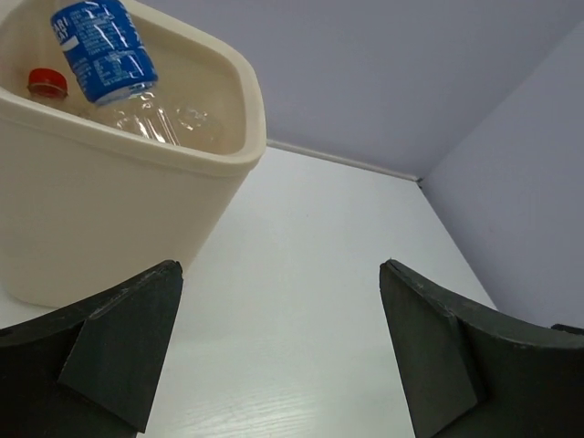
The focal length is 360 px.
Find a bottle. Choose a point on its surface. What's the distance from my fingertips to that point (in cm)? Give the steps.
Where the fingertips would meet: pixel (280, 263), depth: about 14.9 cm
Bottle: pixel (112, 66), depth: about 28.7 cm
Ahead = object depth - fingertip depth = 28.7 - 14.9 = 13.8 cm
Right of the fingertips: about -14.2 cm
Down from the fingertips: about -14.4 cm
Straight-line distance = sqrt(ahead^2 + right^2 + down^2) = sqrt(13.8^2 + (-14.2)^2 + (-14.4)^2) = 24.5 cm
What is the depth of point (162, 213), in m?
0.284
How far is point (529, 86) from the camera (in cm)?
86.4
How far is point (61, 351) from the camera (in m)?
0.072
